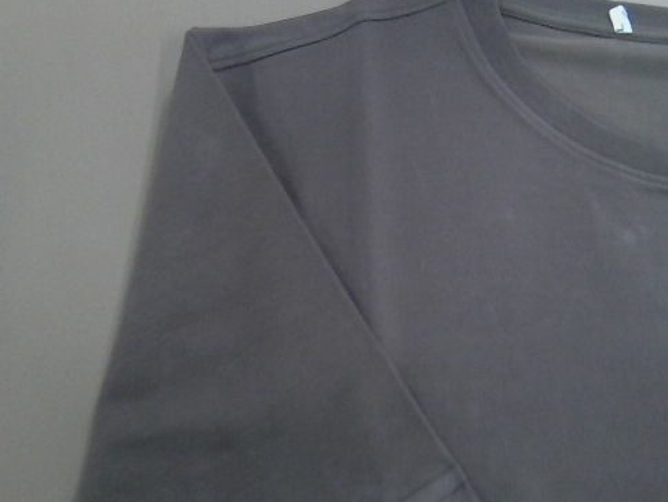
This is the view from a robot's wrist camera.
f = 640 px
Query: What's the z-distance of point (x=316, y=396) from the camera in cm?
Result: roughly 22.7 cm
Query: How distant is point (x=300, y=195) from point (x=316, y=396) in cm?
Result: roughly 8.0 cm
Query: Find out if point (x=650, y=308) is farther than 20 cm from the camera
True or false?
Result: true
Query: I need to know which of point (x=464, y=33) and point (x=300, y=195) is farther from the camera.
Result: point (x=464, y=33)
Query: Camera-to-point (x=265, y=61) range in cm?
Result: roughly 28.0 cm
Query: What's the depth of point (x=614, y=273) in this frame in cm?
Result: roughly 26.1 cm
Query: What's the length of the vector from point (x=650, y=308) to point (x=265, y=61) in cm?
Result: roughly 19.1 cm
